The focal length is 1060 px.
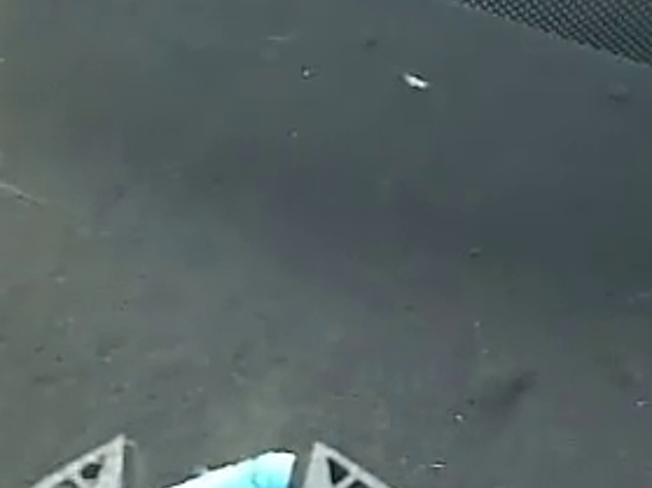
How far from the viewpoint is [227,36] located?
0.424 meters

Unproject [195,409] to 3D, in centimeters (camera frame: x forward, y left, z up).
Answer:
(33.3, 4.1, -5.3)

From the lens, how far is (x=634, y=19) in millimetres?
511

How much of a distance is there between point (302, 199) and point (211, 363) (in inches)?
2.85

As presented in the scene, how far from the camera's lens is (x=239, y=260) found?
0.365 m

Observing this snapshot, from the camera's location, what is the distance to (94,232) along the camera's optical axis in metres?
0.370

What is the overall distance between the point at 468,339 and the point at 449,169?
0.228ft

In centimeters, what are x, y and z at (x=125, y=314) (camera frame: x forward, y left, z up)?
(35.2, 6.8, -2.4)

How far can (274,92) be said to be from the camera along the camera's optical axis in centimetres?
40.8

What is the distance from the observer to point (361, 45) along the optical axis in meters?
0.421

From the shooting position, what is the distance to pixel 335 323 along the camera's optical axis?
35.2cm

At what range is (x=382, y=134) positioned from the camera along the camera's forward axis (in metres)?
0.397

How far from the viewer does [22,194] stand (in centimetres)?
37.9

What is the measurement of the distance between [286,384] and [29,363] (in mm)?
86

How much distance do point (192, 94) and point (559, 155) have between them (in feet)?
0.447

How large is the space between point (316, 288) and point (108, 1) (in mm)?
162

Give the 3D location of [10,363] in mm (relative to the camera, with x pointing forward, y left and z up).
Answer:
(340, 104, -39)

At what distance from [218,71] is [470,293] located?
134 mm
